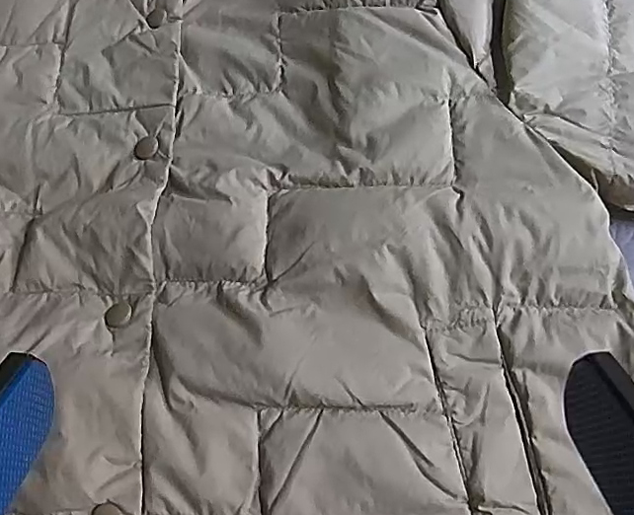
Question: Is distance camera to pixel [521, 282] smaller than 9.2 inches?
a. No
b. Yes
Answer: a. No

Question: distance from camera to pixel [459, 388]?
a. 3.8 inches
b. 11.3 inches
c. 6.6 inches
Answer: b. 11.3 inches

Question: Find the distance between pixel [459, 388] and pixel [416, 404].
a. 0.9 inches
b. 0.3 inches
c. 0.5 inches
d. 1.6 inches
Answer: a. 0.9 inches

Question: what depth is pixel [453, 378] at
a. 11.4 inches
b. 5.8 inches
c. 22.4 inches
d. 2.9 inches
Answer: a. 11.4 inches

